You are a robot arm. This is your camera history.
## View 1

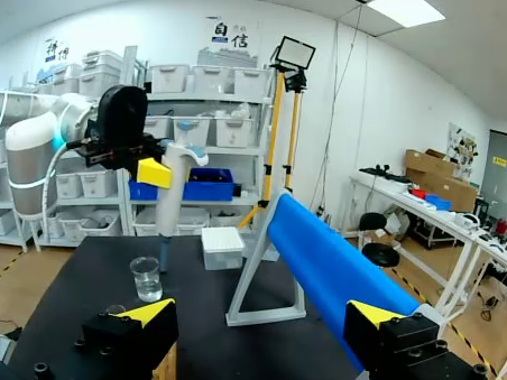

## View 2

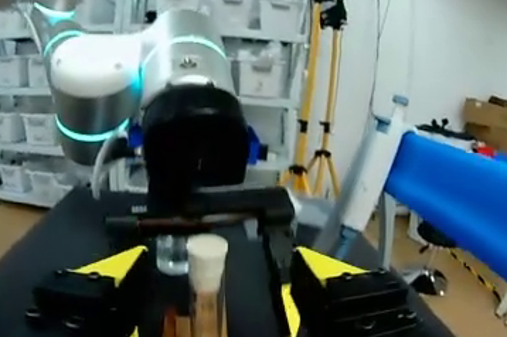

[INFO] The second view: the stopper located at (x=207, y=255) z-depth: 14.9 cm
